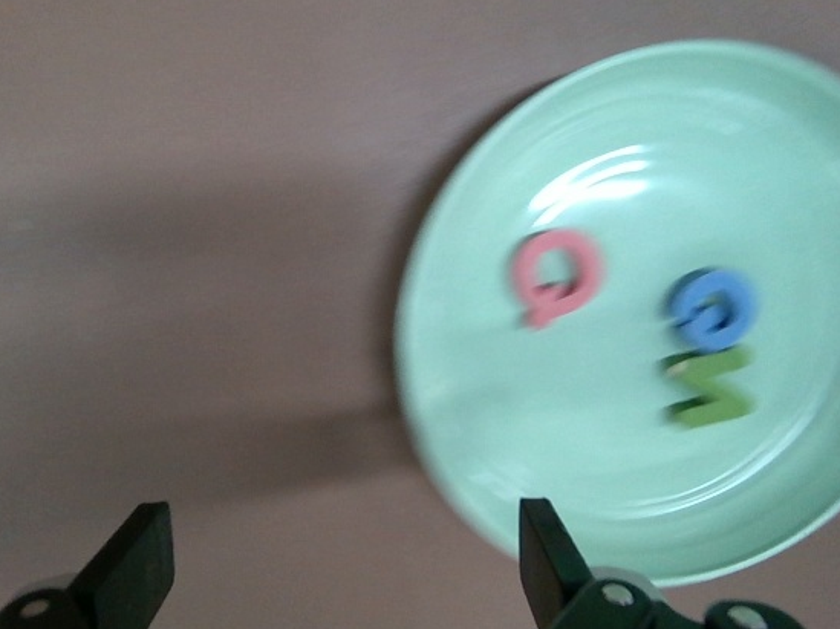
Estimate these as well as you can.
[INFO] fingertip-to-green letter at pixel [710, 387] lateral offset: right by 13.9 centimetres
[INFO] required TCP move to reach the blue letter at pixel [710, 305]: right by 13.6 centimetres, then up by 4.8 centimetres, then forward by 6.6 centimetres
[INFO] side offset from the jaws to the pale green plate at pixel [655, 155]: right by 10.9 centimetres
[INFO] the red letter at pixel [559, 274] horizontal side vs hand: right
[INFO] wrist image vertical delta from the gripper axis to the pale green plate at pixel [655, 155]: up by 10.4 centimetres
[INFO] the pale green plate at pixel [655, 155] offset from the jaw tips along pointing direction: 6.0 centimetres
[INFO] Cam-frame TCP up/down to face the red letter at pixel [559, 274]: up
